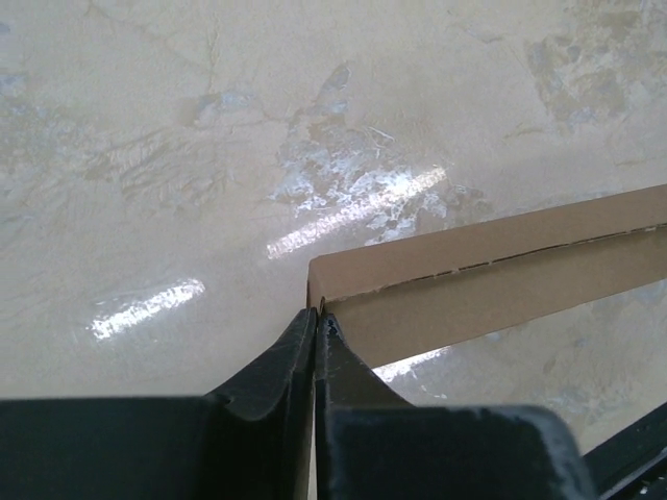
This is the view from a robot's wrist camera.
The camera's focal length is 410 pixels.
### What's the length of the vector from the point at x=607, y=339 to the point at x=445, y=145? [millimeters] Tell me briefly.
About 192 mm.

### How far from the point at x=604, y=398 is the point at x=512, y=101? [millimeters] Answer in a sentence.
They're about 237 mm apart.

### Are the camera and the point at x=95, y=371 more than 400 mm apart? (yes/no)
no

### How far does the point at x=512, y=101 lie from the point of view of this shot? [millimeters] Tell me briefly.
About 318 mm.

